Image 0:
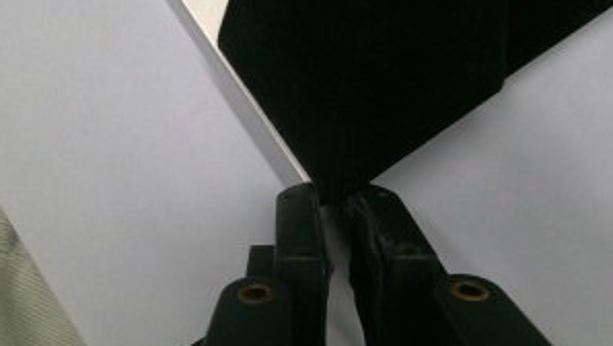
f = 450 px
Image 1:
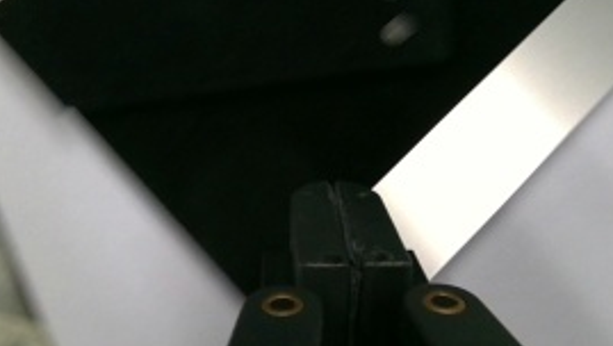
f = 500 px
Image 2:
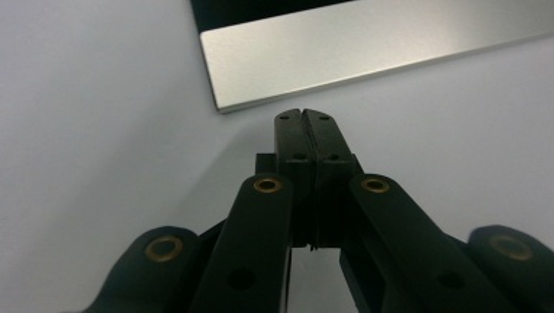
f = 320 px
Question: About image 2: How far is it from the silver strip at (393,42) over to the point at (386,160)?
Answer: Looks like 4.7 cm.

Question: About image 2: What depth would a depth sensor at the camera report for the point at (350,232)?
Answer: 8.0 cm from the camera.

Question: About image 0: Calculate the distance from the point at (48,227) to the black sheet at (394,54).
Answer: I'd say 9.7 cm.

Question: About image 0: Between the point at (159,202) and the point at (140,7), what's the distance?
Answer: About 5.2 cm.

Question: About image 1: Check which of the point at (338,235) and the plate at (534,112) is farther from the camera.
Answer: The plate at (534,112).

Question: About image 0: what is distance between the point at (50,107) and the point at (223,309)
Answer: Somewhere around 8.7 cm.

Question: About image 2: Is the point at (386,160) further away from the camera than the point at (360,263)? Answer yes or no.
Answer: yes

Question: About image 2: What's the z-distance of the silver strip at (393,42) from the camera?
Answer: It's roughly 12.2 cm from the lens.

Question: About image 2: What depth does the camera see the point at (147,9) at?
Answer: 11.7 cm from the camera.

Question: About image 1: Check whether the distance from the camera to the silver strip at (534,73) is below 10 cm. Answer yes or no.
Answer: no

